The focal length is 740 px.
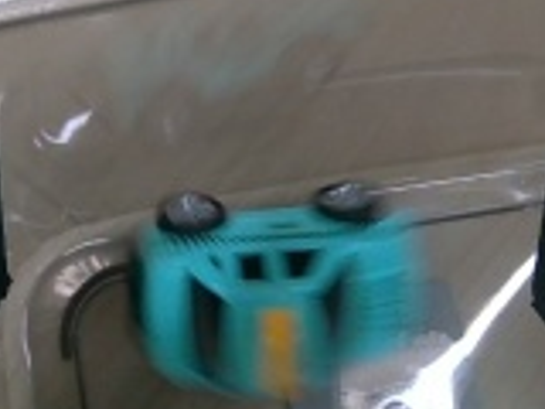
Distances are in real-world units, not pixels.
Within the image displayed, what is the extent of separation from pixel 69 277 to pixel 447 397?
4.31 inches

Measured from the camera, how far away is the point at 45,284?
20.5cm

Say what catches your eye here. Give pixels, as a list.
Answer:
- clear tub (1, 25)

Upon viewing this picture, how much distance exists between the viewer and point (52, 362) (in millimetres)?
202

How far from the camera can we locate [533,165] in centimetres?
22.4

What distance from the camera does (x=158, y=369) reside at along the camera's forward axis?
20.4 centimetres

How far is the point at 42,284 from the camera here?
0.673ft

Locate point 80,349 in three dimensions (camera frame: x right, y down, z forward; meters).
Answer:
(-0.054, 0.040, 0.204)

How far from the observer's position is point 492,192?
222 millimetres

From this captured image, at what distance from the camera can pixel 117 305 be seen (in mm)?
206

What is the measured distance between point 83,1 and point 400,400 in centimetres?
15.5

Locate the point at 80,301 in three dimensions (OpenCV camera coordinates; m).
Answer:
(-0.054, 0.027, 0.205)

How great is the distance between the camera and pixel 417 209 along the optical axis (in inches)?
8.63
